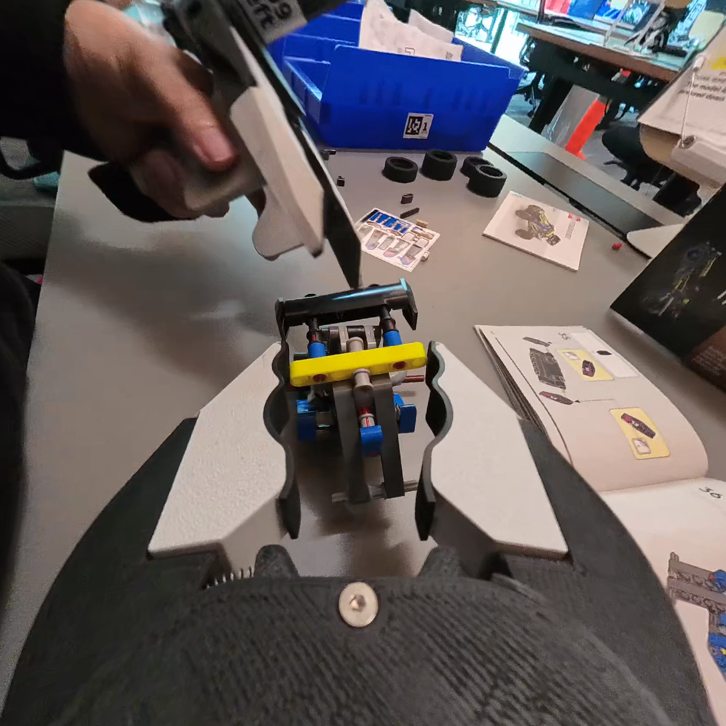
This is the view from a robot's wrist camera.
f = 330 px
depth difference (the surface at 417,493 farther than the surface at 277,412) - 6.5 cm
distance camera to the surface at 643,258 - 39.6 cm
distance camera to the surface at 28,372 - 18.3 cm
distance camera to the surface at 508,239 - 37.1 cm
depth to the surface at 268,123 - 13.0 cm
